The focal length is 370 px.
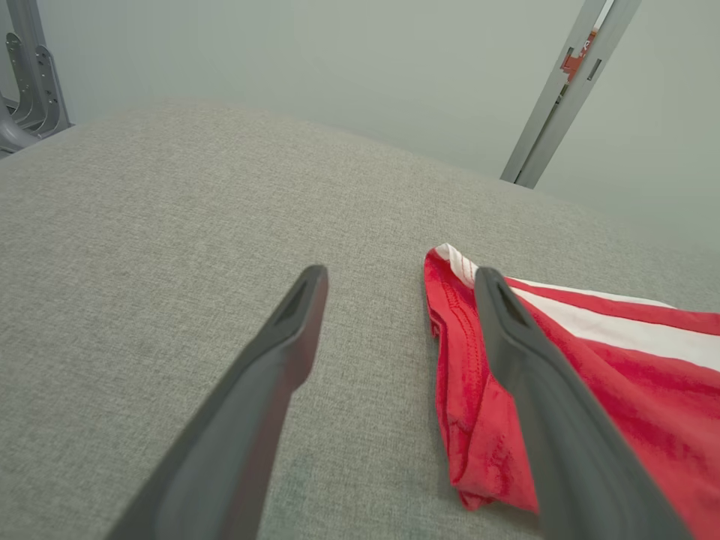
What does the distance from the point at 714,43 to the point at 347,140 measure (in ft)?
2.051

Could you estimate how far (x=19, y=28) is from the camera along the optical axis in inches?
29.17

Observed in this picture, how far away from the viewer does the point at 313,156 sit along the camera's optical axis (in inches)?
14.01

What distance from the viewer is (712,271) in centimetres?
35.6

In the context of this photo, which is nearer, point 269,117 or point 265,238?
point 265,238

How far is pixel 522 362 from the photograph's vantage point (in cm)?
7.4

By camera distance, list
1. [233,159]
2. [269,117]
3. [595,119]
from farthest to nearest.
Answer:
[595,119] > [269,117] > [233,159]

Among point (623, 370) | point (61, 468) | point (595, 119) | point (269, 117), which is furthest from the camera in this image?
point (595, 119)

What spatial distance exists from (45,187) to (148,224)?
0.086 meters

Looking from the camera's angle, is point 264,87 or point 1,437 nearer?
point 1,437

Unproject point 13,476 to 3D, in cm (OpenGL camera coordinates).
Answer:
(-13.0, -7.8, -14.2)

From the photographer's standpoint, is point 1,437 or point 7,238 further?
point 7,238

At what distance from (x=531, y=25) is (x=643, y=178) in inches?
14.59

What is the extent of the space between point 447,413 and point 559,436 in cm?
12.0

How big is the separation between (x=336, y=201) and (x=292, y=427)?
183mm

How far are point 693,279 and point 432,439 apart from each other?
34.0 cm

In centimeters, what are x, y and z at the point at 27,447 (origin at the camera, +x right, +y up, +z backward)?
(-13.1, -7.0, -15.0)

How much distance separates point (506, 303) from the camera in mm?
88

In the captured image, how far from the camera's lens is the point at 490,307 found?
0.290 feet

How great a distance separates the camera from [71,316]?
19.1 centimetres

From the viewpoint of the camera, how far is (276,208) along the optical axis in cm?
27.9

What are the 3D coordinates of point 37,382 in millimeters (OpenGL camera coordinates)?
(-141, -49, -167)

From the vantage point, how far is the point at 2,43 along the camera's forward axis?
2.513ft
